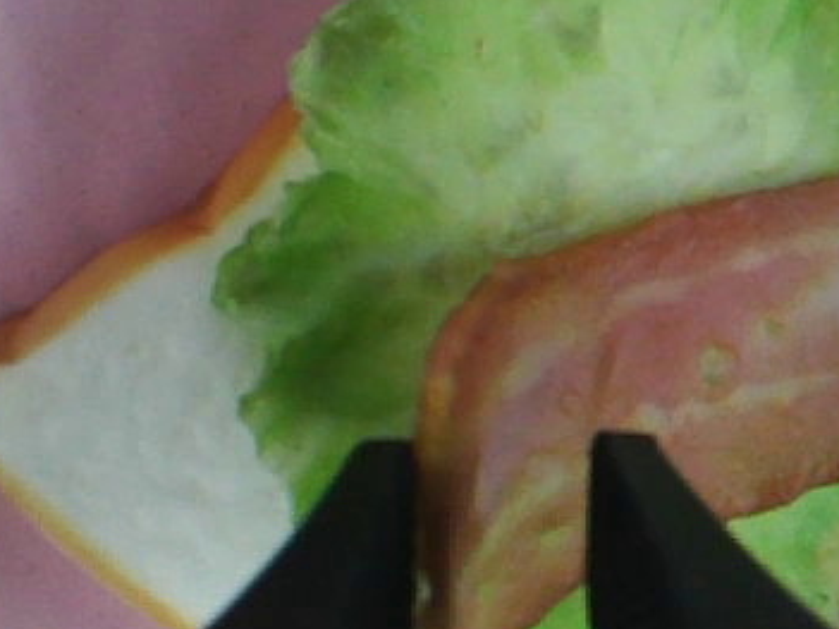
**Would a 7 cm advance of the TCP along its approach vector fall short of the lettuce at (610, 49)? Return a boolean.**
False

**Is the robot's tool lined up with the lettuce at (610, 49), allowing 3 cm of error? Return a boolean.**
False

